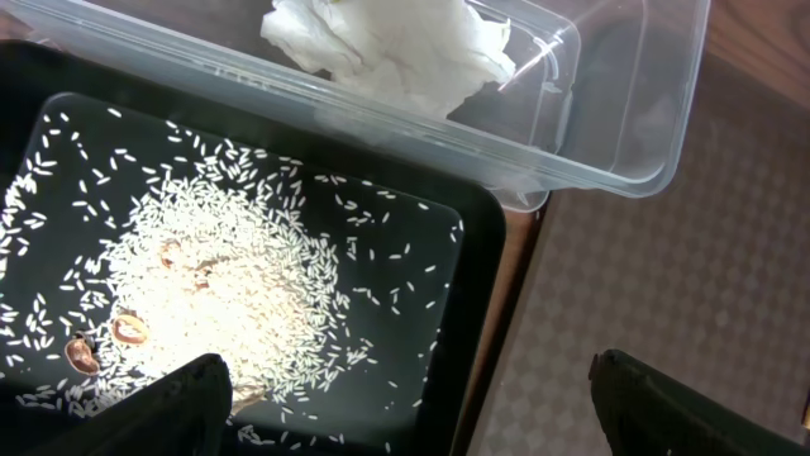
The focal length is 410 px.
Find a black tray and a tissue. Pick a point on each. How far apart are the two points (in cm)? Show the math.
Black tray: at (43, 74), depth ≈ 20.5 cm
Tissue: at (411, 51), depth ≈ 23.5 cm
Offset across the image ≈ 18.7 cm
Depth offset = 23.5 - 20.5 = 3.0 cm
Distance = √(offset across the image² + depth offset²) = √(18.7² + 3.0²) = 18.9 cm
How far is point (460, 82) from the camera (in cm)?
24.5
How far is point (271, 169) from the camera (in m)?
0.24
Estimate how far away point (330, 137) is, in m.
0.23
